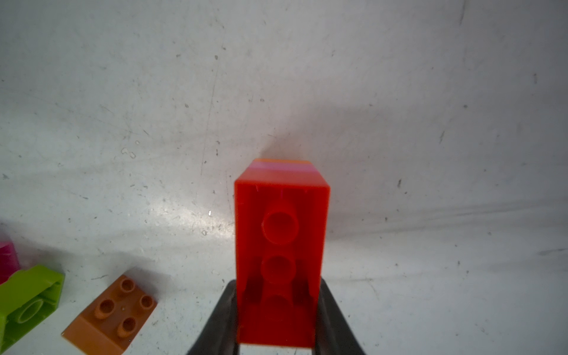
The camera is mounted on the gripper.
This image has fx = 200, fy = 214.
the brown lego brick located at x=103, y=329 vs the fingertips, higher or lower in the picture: Lower
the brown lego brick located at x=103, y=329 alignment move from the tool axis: Left 96 mm / down 31 mm
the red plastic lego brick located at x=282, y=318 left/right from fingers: Right 2 mm
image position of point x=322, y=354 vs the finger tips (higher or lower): Lower
